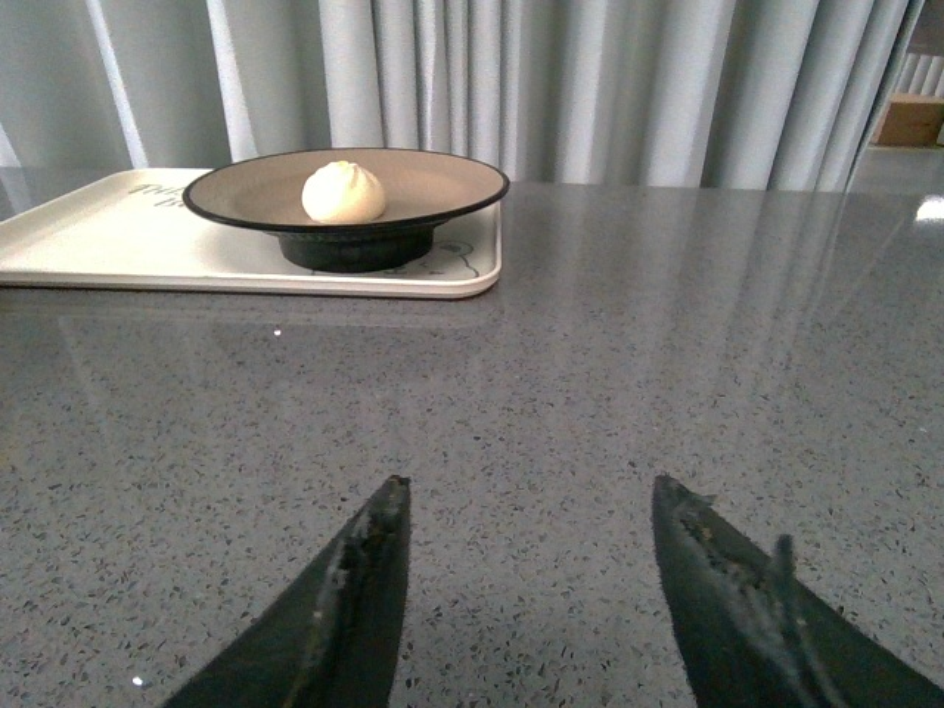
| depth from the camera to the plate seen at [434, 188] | 474 millimetres |
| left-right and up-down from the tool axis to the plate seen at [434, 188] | 40 millimetres to the left, 47 millimetres down |
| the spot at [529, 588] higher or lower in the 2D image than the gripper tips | lower |
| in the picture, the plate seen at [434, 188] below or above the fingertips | above |
